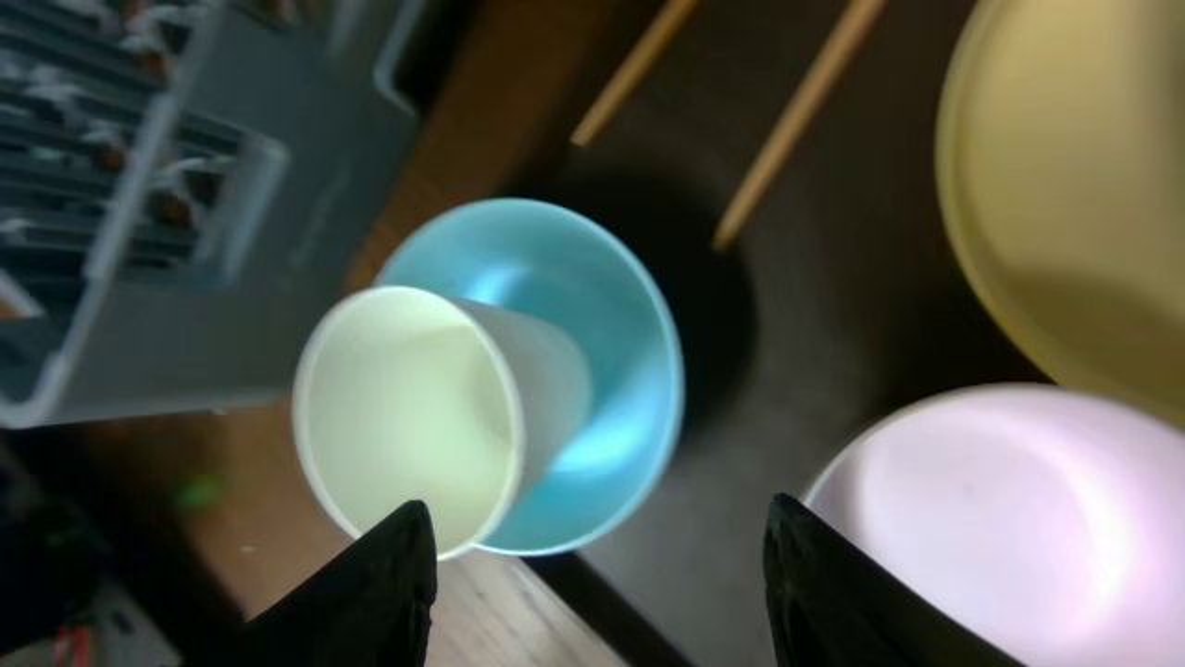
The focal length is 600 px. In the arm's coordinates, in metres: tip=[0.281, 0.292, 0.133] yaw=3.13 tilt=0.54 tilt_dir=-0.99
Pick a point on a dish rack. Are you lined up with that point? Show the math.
Dish rack: at (208, 119)
Going straight down, the gripper lands at: (706, 428)
Offset right in the picture ~ -0.144 m
Offset up in the picture ~ 0.102 m
Picture right, in the arm's axes = (cos(yaw), sin(yaw)) = (cos(3.13), sin(3.13)) = (-1.000, 0.012)
Picture up, in the arm's axes = (-sin(yaw), cos(yaw)) = (-0.012, -1.000)
Move = offset right * picture right + offset up * picture up = -0.144 * (-1.000, 0.012) + 0.102 * (-0.012, -1.000) = (0.143, -0.104) m
New position = tip + move = (0.281, 0.292) + (0.143, -0.104) = (0.424, 0.188) m
Length of the move = sqrt(0.143**2 + (-0.104)**2) = 0.177 m
Lined up (within 0.02 m)? 0.177 >= 0.02, so no
